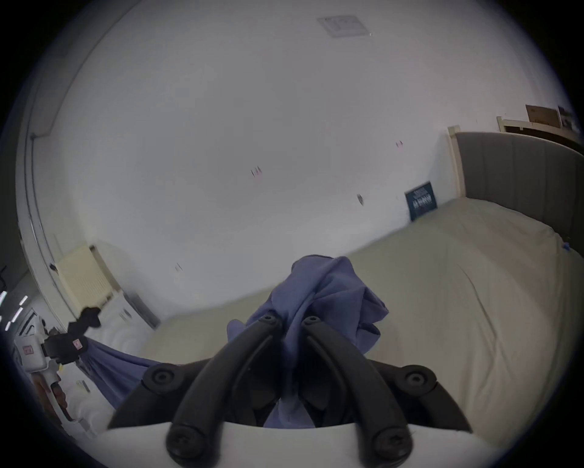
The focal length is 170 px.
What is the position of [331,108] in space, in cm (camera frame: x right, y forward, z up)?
(15.2, 54.5, 48.4)

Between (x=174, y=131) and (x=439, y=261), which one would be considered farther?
(x=174, y=131)

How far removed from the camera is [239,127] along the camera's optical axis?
0.572 m

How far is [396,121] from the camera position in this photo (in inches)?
21.47

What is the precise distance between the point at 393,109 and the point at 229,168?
2.427ft

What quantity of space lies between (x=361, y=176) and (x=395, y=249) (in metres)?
0.319

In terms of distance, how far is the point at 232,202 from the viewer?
68.2 centimetres

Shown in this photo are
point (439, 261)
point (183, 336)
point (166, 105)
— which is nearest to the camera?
point (439, 261)

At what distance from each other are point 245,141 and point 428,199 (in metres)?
0.874

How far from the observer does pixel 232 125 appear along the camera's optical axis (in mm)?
568

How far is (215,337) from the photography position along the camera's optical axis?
59.5 cm

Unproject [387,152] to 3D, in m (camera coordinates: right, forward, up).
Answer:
(0.401, 0.601, 0.342)

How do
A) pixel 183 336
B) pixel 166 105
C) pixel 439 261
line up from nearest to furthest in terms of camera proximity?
pixel 439 261 < pixel 166 105 < pixel 183 336

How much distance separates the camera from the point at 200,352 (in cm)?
53.4

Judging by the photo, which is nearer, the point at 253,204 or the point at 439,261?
the point at 439,261

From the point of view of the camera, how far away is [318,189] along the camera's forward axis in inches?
26.19

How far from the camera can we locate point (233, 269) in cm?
80.0

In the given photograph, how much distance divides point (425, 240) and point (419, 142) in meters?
0.449

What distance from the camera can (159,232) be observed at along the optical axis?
29.04 inches

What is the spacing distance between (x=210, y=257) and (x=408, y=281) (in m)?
0.823

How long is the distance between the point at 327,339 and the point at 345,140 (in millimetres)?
693

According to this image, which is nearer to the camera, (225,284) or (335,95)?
(335,95)

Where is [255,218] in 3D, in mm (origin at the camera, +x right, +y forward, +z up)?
(-150, 708, 67)
